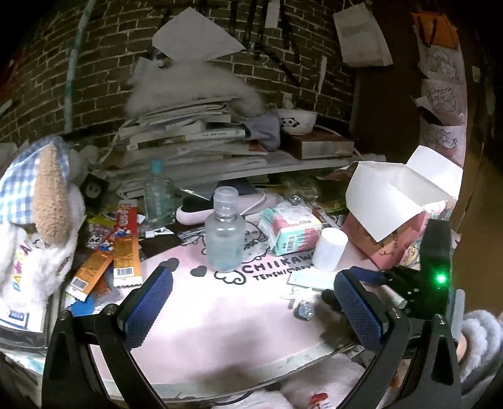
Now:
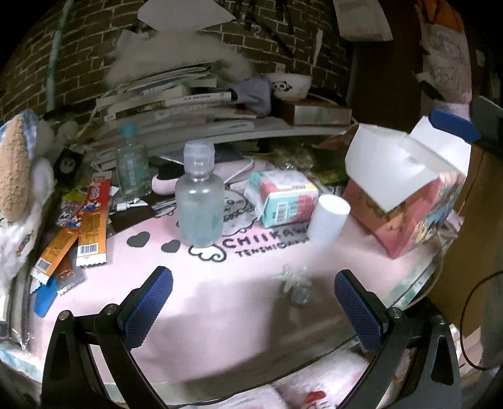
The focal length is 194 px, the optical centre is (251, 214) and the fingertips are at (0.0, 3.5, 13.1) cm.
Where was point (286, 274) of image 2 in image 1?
[294, 294]
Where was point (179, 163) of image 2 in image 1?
[201, 197]
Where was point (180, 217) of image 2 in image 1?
[207, 248]
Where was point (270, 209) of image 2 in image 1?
[281, 241]
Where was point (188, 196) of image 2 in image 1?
[216, 232]
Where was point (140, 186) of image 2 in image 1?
[165, 216]
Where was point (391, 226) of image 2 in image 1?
[385, 251]
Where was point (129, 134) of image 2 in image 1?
[157, 171]
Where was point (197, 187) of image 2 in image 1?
[223, 225]
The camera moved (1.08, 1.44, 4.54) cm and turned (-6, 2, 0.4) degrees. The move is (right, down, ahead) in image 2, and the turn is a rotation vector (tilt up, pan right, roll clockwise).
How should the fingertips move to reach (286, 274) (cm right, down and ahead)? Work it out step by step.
Same point in image 1: (294, 294)
Lens distortion: small
With the camera's turn undone = (294, 294) rotated by (6, -2, -0.4) degrees = (286, 270)
Shift in y = 270 - 274 = -4 px, too small to triangulate
Depth ≈ 18.4 cm
Right of the camera ≈ 3.6 cm
Down from the camera ≈ 6.0 cm
Offset = (right, down, depth) - fingertips = (3.6, 6.0, 18.4) - (0.0, 3.5, 13.1) = (3.6, 2.5, 5.3) cm
Would the fingertips close on that exact spot? no
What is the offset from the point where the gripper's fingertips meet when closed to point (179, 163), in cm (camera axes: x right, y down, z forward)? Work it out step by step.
Same point in image 1: (201, 197)
Lens distortion: too large to triangulate
Depth ≈ 26.2 cm
Right of the camera ≈ -10.5 cm
Down from the camera ≈ -7.4 cm
Offset = (right, down, depth) - fingertips = (-10.5, -7.4, 26.2) - (0.0, 3.5, 13.1) = (-10.5, -10.9, 13.1) cm
Would the fingertips close on that exact spot? no
